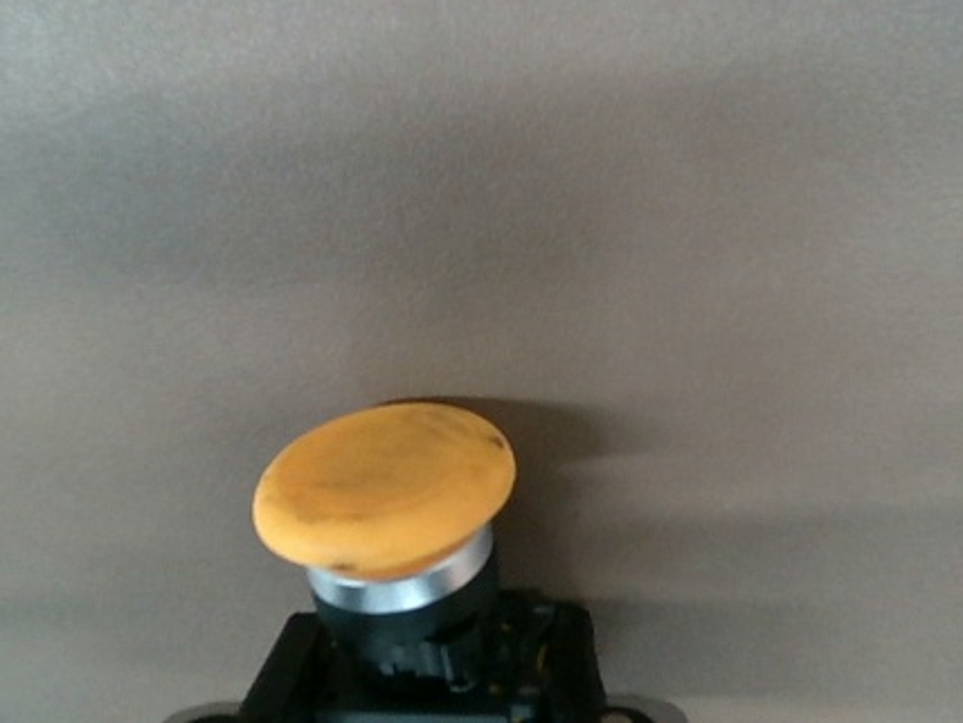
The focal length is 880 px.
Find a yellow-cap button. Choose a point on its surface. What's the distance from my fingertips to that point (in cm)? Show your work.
Where the fingertips would meet: pixel (438, 659), depth: about 16.4 cm
Yellow-cap button: pixel (383, 489), depth: about 12.3 cm
Ahead = object depth - fingertip depth = 12.3 - 16.4 = -4.1 cm
Right of the fingertips: about -0.5 cm
Down from the fingertips: about -4.0 cm
Total distance = sqrt(ahead^2 + right^2 + down^2) = sqrt((-4.1)^2 + (-0.5)^2 + (-4.0)^2) = 5.7 cm
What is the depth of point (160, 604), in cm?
17.2
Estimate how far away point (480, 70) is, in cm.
12.3
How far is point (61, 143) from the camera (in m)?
0.140
